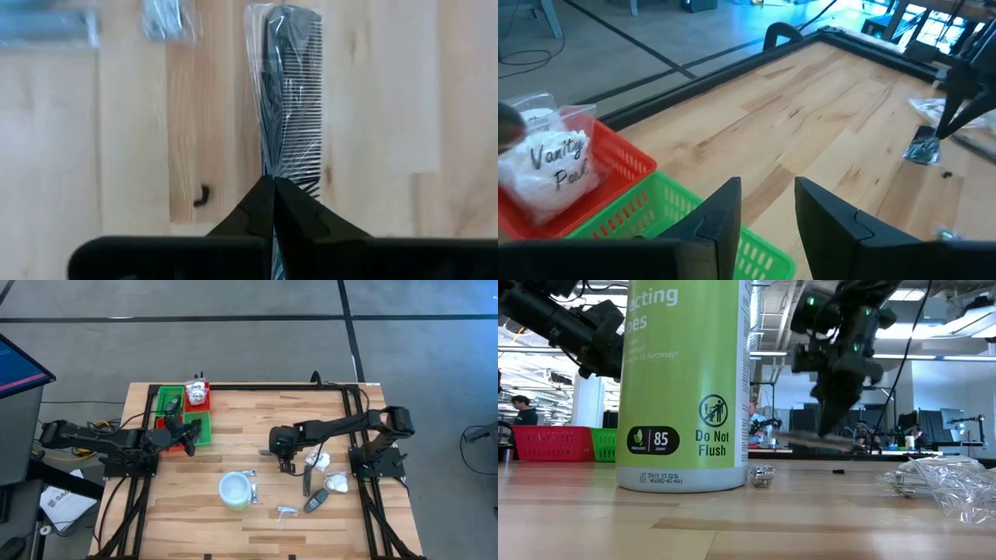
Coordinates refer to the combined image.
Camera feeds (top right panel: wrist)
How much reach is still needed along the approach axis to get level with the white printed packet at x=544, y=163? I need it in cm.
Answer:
10.4
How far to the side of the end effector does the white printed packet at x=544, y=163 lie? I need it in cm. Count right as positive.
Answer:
-19.1
